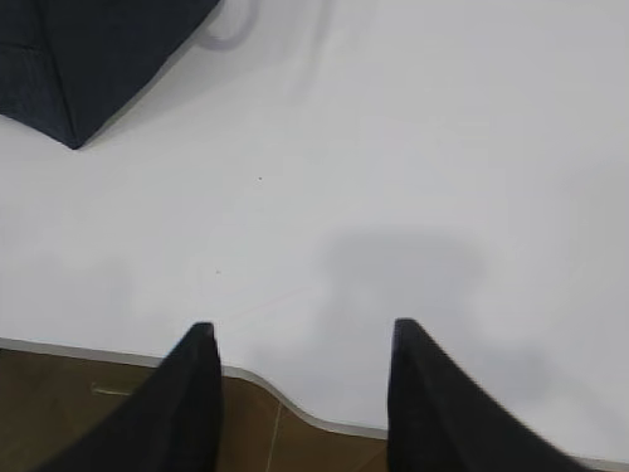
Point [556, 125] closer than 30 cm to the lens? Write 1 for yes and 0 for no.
0
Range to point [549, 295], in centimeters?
38.7 cm.
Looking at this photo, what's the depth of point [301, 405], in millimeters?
It's about 351 mm away.
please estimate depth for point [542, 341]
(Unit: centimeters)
36.9 cm, roughly.
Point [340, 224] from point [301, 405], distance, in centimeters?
It comes to 13.0 cm.
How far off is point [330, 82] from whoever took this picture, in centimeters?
About 50.9 cm from the camera.
